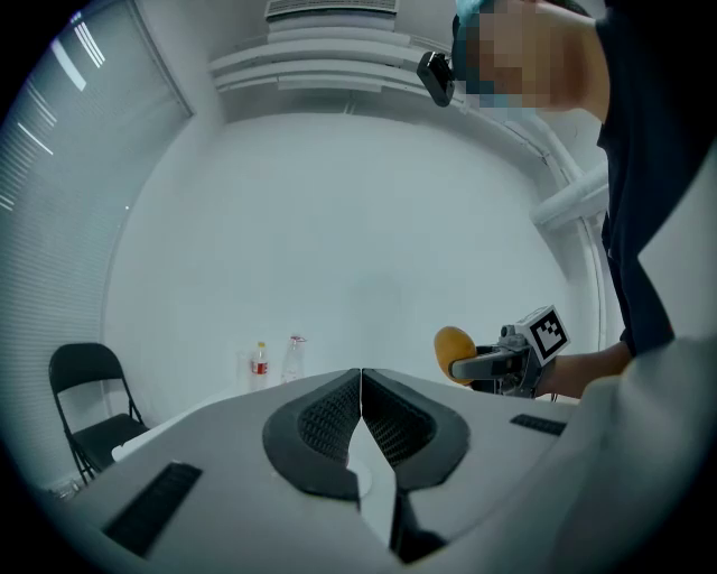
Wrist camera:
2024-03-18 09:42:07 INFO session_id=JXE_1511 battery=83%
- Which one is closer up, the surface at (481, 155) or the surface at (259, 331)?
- The surface at (259, 331).
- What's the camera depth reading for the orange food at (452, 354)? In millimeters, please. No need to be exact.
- 224 mm.
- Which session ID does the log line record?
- The session ID recorded is JXE_1511.
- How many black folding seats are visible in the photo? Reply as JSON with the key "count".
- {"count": 1}
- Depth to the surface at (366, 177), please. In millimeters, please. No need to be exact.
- 915 mm.
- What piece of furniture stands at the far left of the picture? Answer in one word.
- Chair
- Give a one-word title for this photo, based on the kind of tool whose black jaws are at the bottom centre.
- Gripper
